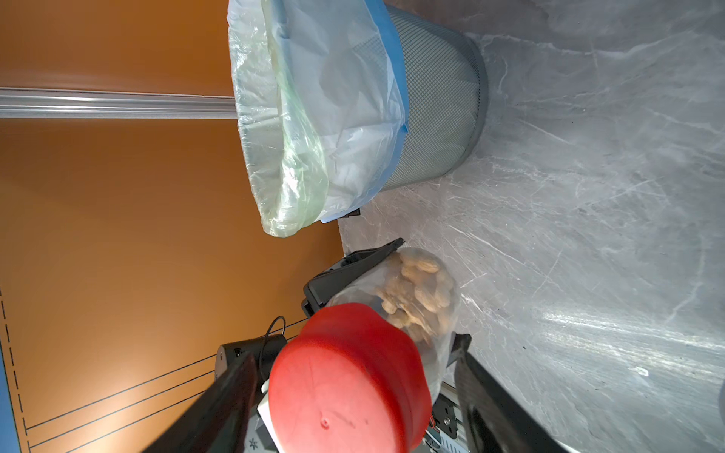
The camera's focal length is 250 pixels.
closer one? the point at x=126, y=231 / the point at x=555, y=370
The point at x=555, y=370.
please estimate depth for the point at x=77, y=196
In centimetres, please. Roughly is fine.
58 centimeters.
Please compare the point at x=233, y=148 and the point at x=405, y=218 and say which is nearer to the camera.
The point at x=405, y=218.
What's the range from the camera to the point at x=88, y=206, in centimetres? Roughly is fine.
59 centimeters.
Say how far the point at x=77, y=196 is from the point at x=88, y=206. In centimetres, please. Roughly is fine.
3 centimeters.
